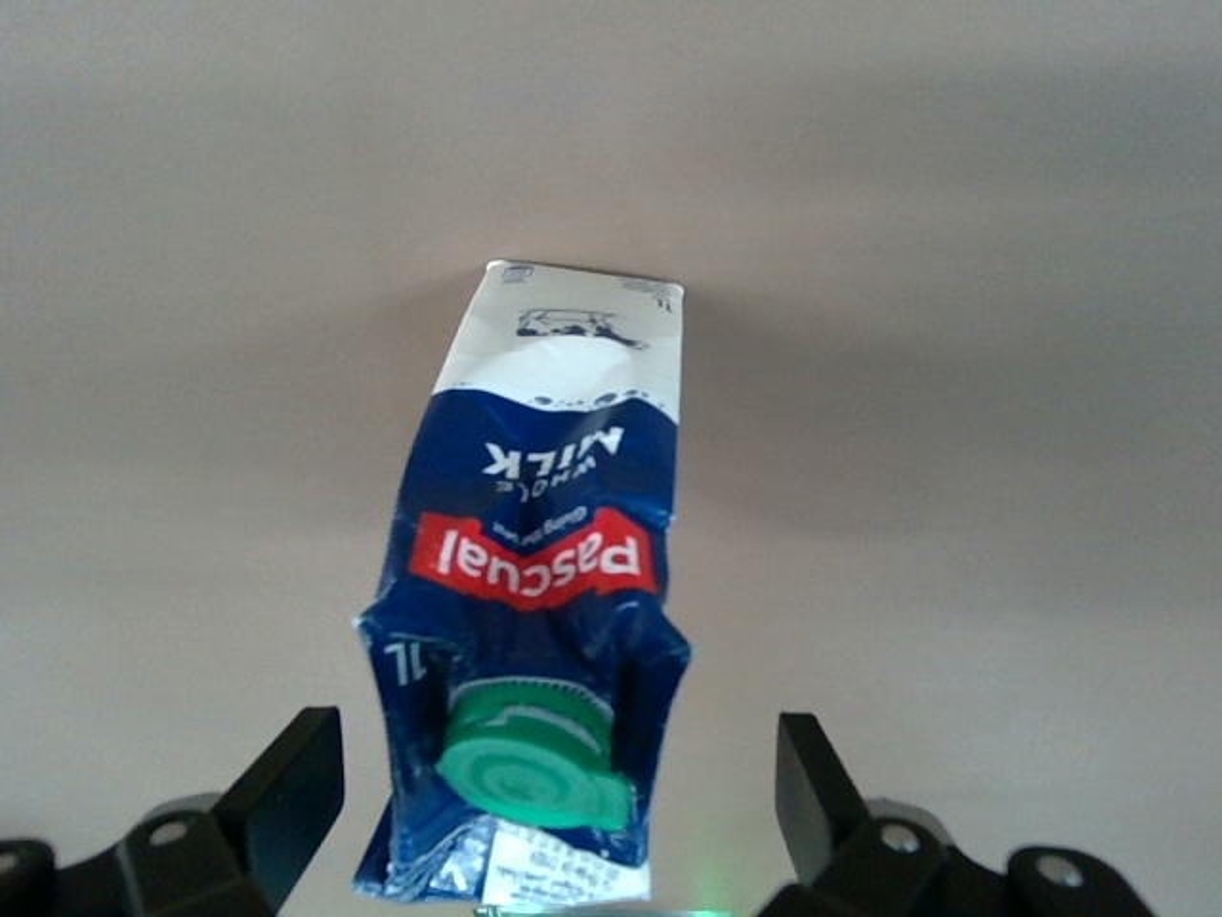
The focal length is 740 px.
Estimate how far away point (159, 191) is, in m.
0.267
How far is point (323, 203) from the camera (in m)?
0.267
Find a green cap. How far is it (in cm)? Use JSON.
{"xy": [527, 744], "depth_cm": 12.2}
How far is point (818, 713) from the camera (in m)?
0.413
